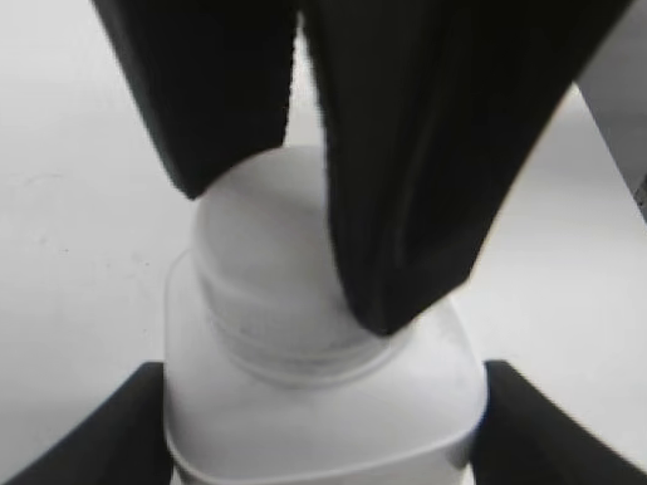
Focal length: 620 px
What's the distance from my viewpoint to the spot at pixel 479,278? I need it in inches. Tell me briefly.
The depth of the spot at pixel 479,278 is 8 inches.
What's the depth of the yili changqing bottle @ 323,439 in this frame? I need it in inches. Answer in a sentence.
The yili changqing bottle @ 323,439 appears at a camera distance of 4 inches.
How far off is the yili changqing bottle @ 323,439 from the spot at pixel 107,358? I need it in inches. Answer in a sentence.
distance from the spot at pixel 107,358 to the yili changqing bottle @ 323,439 is roughly 4 inches
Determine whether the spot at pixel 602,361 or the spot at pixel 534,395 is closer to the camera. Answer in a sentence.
Measured from the camera, the closer of the spot at pixel 602,361 and the spot at pixel 534,395 is the spot at pixel 534,395.
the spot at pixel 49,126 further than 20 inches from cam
no
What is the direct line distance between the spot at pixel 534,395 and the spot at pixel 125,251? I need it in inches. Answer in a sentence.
Measured in 3D, the distance from the spot at pixel 534,395 to the spot at pixel 125,251 is 6 inches.
